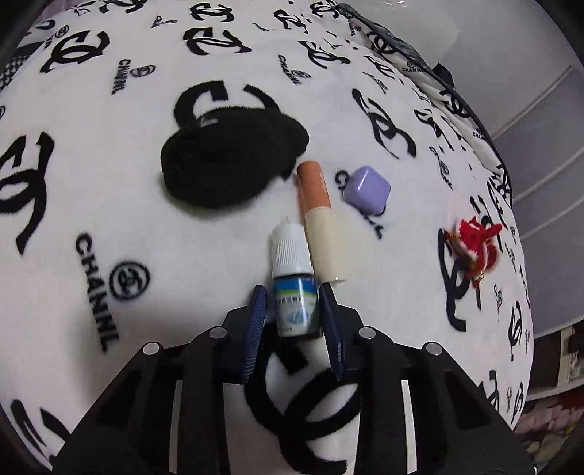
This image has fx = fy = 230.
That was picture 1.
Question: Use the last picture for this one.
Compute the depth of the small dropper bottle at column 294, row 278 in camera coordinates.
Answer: About 11.1 cm

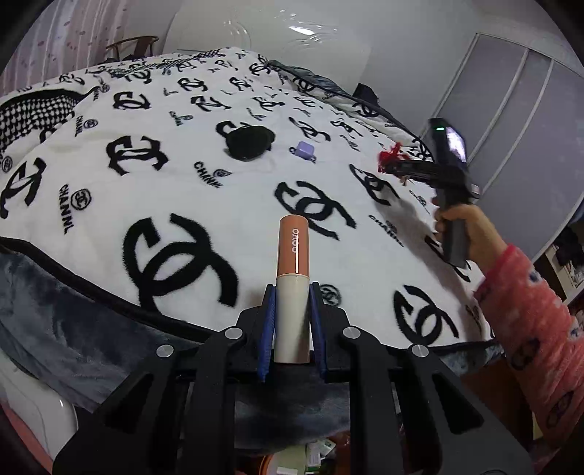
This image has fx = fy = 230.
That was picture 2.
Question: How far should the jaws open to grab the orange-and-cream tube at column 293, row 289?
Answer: About 1.7 cm

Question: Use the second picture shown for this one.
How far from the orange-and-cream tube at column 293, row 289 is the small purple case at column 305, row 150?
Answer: About 31.7 cm

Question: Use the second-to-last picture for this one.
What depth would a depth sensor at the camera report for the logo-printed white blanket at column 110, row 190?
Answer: About 9.6 cm

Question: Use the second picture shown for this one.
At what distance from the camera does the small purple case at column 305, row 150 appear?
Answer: About 37.1 cm

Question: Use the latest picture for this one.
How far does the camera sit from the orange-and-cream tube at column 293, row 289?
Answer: About 10.9 cm

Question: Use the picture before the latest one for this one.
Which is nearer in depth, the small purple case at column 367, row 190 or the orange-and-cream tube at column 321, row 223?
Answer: The orange-and-cream tube

